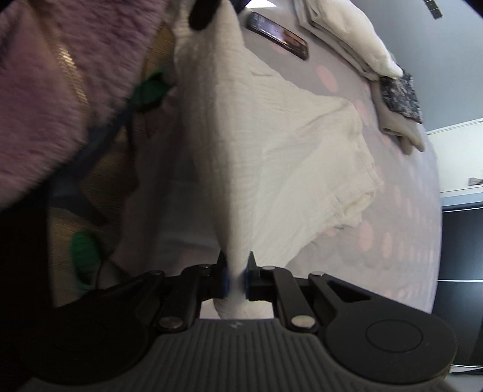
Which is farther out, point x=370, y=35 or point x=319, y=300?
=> point x=370, y=35
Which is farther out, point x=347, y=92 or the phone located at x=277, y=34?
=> point x=347, y=92
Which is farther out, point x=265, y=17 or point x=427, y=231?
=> point x=427, y=231
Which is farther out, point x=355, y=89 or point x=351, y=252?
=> point x=355, y=89
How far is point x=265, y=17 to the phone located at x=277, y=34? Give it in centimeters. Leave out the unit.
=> 7.1
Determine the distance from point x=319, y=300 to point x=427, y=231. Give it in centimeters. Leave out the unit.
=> 124.1
